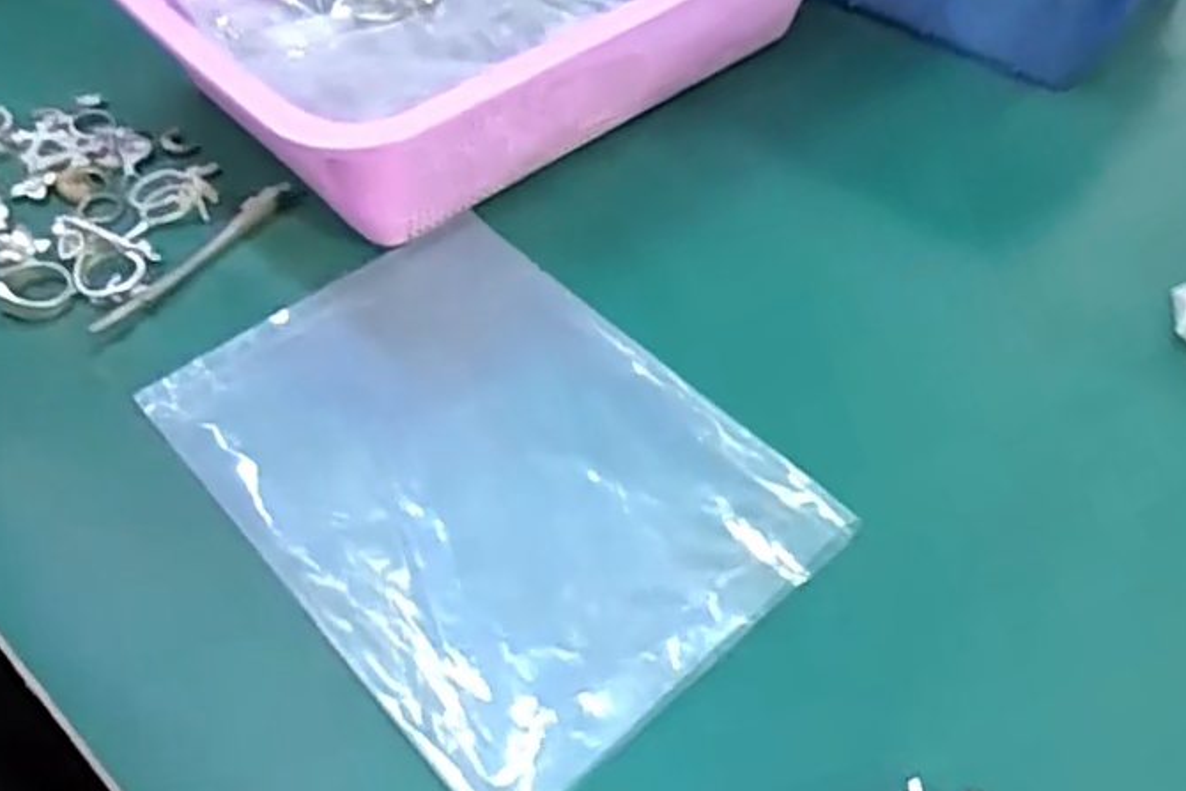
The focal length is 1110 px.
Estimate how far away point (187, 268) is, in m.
0.433
